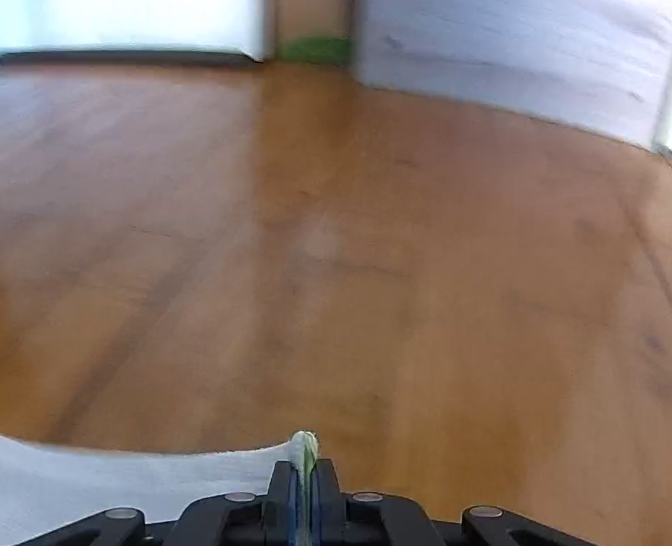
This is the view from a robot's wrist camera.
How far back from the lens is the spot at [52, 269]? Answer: 0.324 m
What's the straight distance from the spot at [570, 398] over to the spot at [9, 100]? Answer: 0.821 m
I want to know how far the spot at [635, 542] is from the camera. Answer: 0.191 m
